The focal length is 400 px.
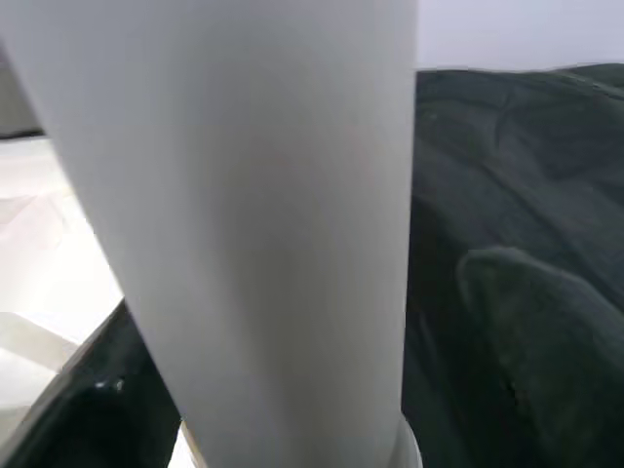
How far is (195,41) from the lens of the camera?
0.141 feet

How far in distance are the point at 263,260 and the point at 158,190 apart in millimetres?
17

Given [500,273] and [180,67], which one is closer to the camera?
[180,67]

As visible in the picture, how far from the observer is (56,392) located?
0.06 metres

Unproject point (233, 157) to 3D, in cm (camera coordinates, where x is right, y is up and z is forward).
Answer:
(-1.0, 0.9, 4.9)

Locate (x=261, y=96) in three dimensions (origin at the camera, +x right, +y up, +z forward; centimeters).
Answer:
(-0.6, 1.6, 4.7)

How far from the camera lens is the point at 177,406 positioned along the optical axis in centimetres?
6.6

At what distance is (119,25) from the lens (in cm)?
3.7

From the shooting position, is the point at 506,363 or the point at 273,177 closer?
the point at 273,177

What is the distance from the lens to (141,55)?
4.0cm

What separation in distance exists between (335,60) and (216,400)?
0.05 m

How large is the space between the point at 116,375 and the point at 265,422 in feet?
0.08

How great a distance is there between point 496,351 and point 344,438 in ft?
0.12

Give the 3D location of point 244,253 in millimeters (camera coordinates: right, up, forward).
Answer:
(-9, -3, 54)

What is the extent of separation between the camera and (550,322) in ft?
0.23

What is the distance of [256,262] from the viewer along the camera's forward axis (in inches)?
2.17

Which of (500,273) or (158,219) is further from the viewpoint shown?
(500,273)

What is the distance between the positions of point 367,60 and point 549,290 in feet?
0.18

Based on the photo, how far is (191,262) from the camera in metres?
0.06

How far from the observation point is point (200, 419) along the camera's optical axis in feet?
0.21
